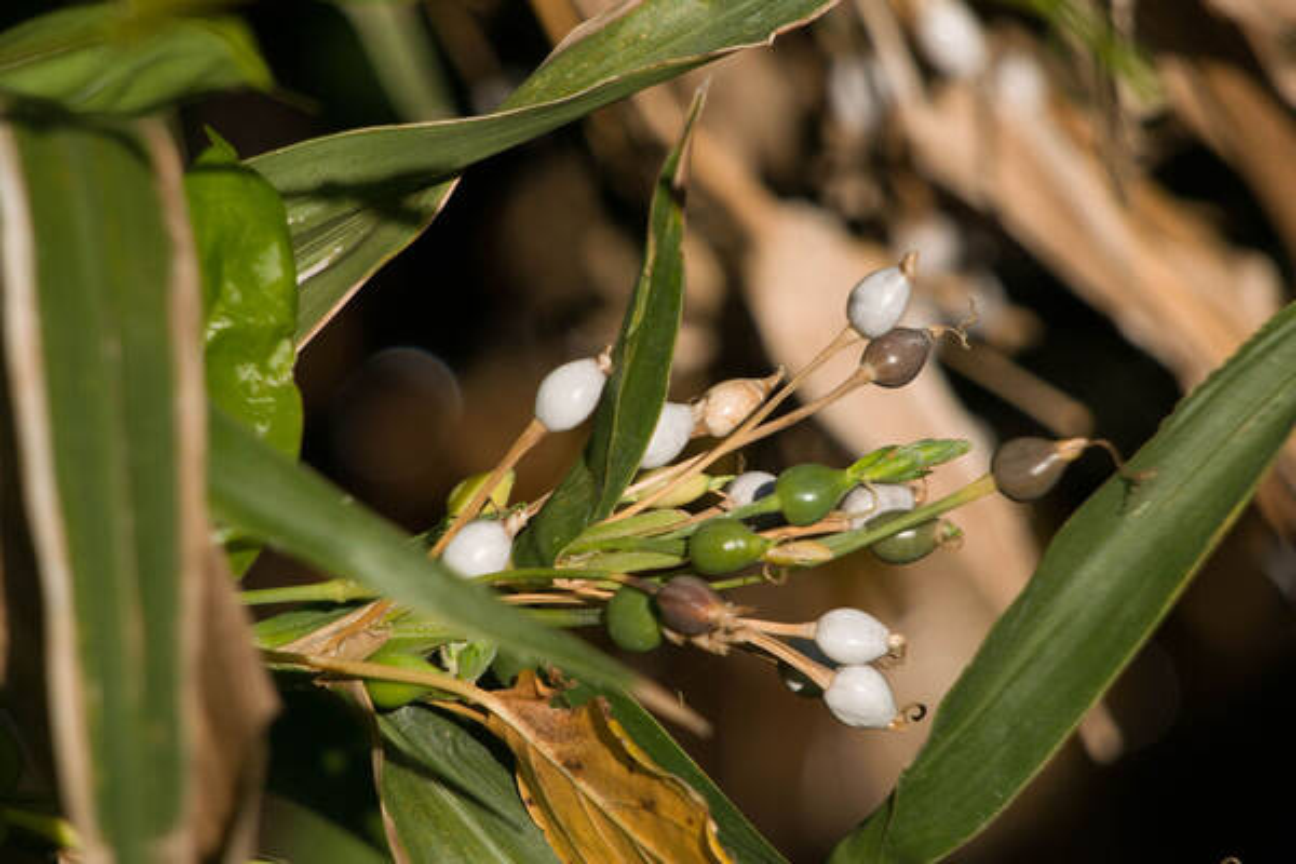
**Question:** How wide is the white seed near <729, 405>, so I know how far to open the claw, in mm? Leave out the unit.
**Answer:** 6

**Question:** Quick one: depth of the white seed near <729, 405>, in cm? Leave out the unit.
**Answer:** 23

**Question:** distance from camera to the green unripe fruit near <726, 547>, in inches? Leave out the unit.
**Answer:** 8

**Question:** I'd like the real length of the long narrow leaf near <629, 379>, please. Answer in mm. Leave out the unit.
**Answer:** 60

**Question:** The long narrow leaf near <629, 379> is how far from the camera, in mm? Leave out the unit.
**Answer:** 219

